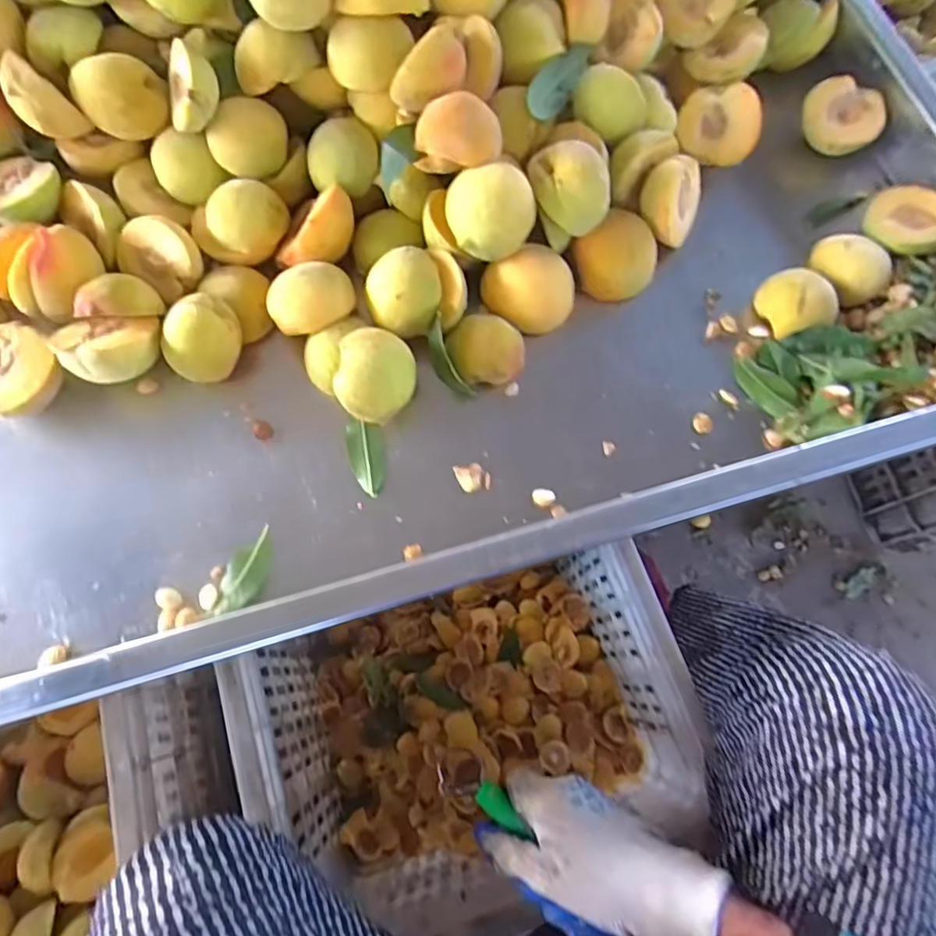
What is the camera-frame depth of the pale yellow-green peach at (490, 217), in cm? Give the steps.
Opposite edges: (493, 162), (493, 262)
True size parallel to the image plane ≈ 6.8 cm
Apparent size = 262 - 162 = 100 px
Focal length ≈ 600 px
Depth = focal length * true size / apparent size = 600 * 6.8 / 100 = 40.8 cm
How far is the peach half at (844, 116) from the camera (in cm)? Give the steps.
Opposite edges: (801, 116), (887, 116)
True size parallel to the image plane ≈ 7.0 cm
Apparent size = 887 - 801 = 86 px
Depth = focal length * true size / apparent size = 600 * 7.0 / 86 = 48.8 cm
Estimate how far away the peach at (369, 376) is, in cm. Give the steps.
Opposite edges: (374, 327), (374, 425)
True size parallel to the image plane ≈ 6.6 cm
Apparent size = 425 - 327 = 98 px
Depth = focal length * true size / apparent size = 600 * 6.6 / 98 = 40.4 cm
